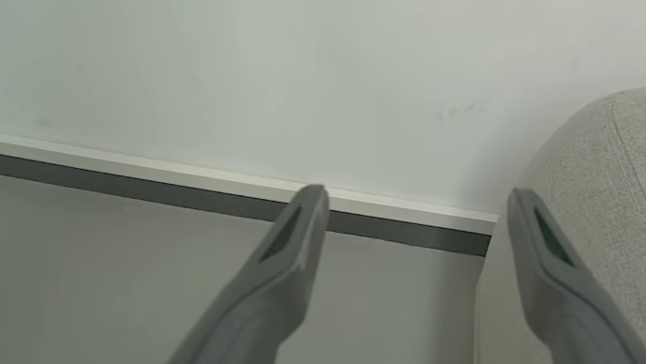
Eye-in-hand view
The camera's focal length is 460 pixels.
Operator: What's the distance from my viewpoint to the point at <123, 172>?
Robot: 62.6 cm
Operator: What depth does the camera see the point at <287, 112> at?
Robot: 52.0 cm
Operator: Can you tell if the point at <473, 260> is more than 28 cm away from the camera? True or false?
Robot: true
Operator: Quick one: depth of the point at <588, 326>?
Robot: 6.7 cm
